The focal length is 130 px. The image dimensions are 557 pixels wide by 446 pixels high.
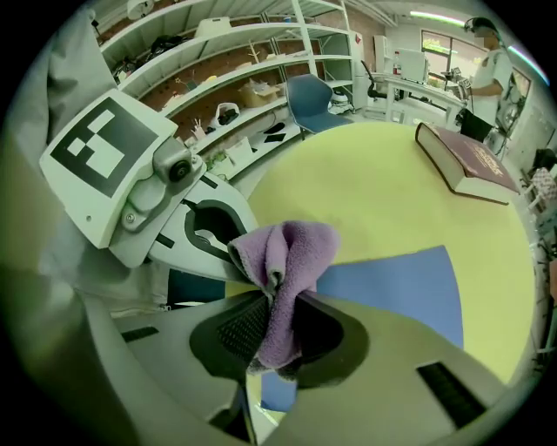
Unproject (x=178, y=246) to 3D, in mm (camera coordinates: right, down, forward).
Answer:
(-78, 17, 84)

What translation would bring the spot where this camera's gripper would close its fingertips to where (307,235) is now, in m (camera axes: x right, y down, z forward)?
(0.030, -0.043, 0.004)

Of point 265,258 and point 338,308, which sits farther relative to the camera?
point 265,258

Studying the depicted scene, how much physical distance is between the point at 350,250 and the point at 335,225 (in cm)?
3.4

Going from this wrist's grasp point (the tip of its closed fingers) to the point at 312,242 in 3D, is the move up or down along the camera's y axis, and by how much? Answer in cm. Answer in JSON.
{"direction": "up", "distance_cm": 3.7}

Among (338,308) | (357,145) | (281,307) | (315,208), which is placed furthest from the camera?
(357,145)

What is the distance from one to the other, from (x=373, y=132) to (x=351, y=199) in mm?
211

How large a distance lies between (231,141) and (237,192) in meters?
1.702

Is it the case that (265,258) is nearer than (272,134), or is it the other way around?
(265,258)

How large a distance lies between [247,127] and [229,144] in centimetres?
47.1

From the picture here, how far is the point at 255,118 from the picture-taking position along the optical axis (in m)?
1.557

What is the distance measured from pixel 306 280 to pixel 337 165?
18.4cm

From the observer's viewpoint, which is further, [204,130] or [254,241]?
[204,130]

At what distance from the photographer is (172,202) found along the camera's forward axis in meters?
0.086

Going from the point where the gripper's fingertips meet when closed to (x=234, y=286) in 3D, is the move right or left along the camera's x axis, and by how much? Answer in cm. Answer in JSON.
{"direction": "left", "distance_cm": 4.9}

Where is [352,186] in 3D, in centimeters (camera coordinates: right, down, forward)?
(10.0, -5.2, 16.5)

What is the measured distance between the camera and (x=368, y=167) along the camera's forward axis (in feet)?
0.572

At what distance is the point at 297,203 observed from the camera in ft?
0.583

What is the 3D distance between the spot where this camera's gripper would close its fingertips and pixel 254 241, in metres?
0.041

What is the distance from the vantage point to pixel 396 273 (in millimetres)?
100

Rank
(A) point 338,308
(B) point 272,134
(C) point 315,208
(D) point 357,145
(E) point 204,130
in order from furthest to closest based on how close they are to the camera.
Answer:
(B) point 272,134 > (E) point 204,130 > (D) point 357,145 > (C) point 315,208 > (A) point 338,308

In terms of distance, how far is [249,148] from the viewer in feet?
4.258

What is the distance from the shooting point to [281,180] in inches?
8.25

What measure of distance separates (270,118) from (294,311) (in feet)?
7.578

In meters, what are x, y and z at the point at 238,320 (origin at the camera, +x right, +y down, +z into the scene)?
(-0.025, 0.055, 0.063)

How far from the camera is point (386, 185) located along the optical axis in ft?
0.493

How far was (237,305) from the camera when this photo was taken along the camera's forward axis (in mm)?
72
